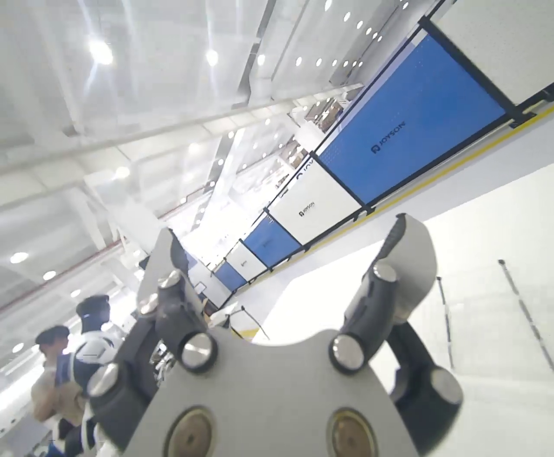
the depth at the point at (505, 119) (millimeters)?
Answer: 1573 millimeters
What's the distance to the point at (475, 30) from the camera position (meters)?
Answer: 1.275 meters
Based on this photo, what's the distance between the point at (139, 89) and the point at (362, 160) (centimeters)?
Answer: 630.6 centimeters
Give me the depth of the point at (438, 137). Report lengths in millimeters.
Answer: 1857 millimeters
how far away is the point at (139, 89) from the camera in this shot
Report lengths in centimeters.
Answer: 522.1 centimeters
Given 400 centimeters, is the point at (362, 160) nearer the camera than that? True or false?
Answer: True
